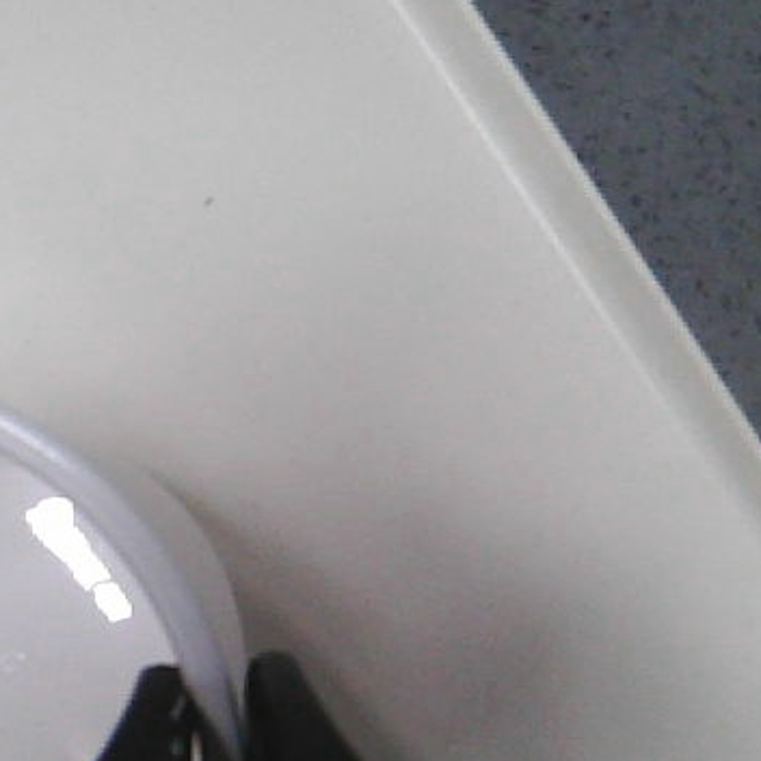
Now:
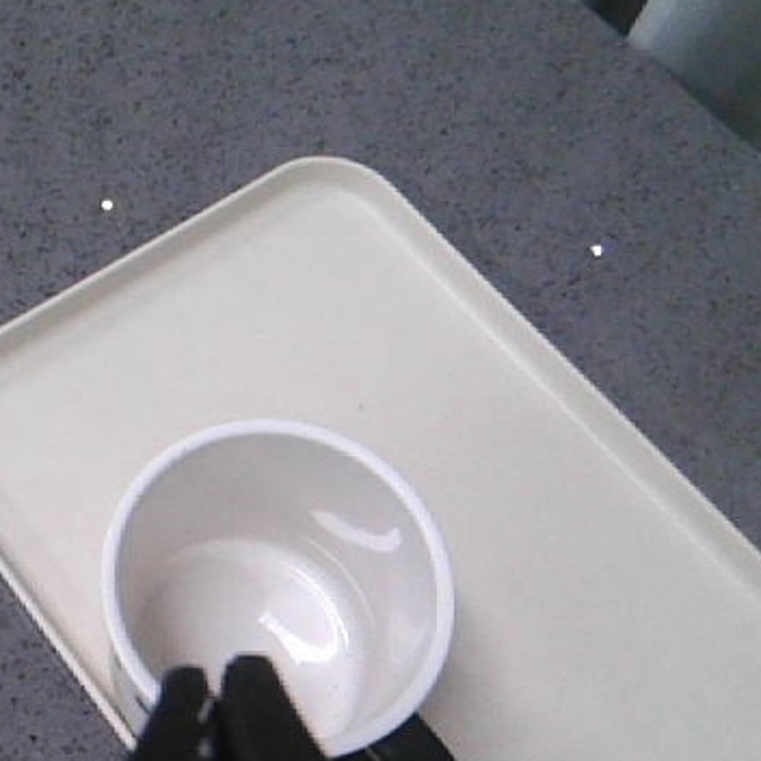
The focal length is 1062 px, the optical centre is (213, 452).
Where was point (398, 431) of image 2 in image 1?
[265, 255]
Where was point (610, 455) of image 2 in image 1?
[608, 323]
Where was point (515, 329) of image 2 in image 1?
[492, 83]
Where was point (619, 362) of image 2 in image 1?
[652, 152]
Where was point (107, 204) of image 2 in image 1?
out of view
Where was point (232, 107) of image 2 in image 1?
out of view
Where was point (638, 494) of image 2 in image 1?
[639, 393]
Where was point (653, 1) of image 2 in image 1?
out of view
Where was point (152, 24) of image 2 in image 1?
out of view
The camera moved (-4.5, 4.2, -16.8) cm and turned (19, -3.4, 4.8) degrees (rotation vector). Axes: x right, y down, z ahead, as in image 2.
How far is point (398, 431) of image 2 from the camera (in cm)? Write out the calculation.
In image 1: (265, 255)
Lens distortion: small
Without the rotation = (265, 255) rotated by (-19, 3.4, -4.8) degrees = (327, 604)
Shift in y = 604 - 431 = 173 px
Pixels from centre = 604 - 452 = 152 px
Depth = (focal length * move down - pixels from centre * move ahead) / shift = (1062 * 4.2 - 152 * (-16.8)) / 173 = (4460.4 - (-2553.6)) / 173 = 7014 / 173 = 40.5 cm
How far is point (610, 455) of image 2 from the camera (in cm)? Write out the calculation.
In image 1: (608, 323)
Lens distortion: small
Without the rotation = (608, 323) rotated by (-19, 3.4, -4.8) degrees = (689, 643)
Shift in y = 643 - 455 = 188 px
Pixels from centre = 643 - 452 = 191 px
Depth = (focal length * move down - pixels from centre * move ahead) / shift = (1062 * 4.2 - 191 * (-16.8)) / 188 = (4460.4 - (-3208.8)) / 188 = 7669.2 / 188 = 40.8 cm
